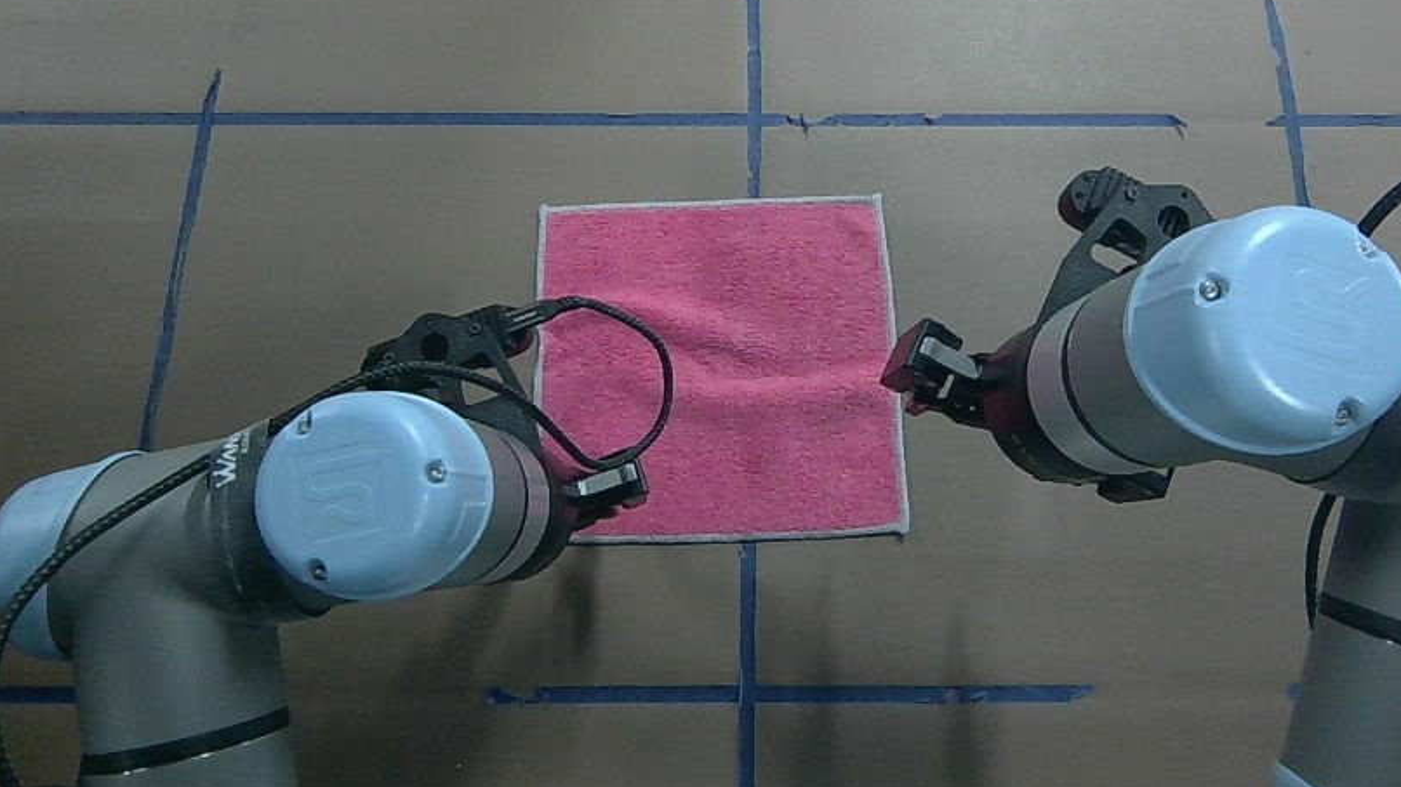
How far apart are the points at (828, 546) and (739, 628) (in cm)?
7.7
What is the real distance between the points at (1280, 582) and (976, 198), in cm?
32.6
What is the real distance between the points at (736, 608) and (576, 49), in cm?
43.0
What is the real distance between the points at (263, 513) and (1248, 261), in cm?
35.4
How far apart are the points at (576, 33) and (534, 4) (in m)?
0.041
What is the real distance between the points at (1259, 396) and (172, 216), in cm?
76.6
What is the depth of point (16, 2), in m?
0.932
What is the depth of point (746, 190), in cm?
87.7
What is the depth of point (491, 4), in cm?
93.4
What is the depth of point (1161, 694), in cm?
75.9
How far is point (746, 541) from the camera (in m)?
0.789
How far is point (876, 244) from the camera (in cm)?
85.9
